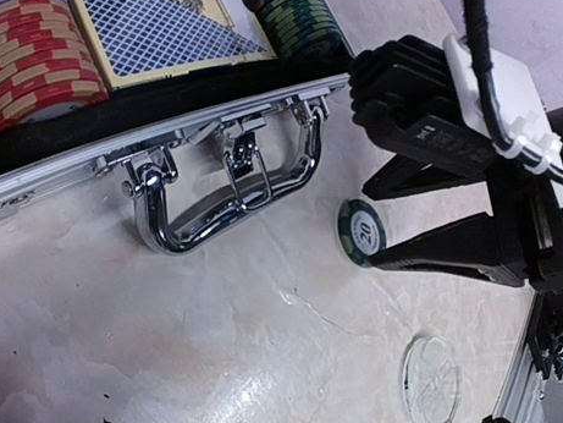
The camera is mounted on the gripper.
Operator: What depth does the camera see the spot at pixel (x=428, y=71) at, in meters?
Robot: About 0.119 m from the camera.
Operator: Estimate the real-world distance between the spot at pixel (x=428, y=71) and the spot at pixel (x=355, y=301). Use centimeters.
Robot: I get 13.7 cm.
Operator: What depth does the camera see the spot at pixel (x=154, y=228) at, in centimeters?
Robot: 14.0 cm or so.
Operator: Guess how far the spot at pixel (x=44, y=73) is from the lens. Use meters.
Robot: Estimated at 0.099 m.
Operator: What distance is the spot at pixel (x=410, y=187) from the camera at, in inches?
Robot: Roughly 8.8 in from the viewpoint.
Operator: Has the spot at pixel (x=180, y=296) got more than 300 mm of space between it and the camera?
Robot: no
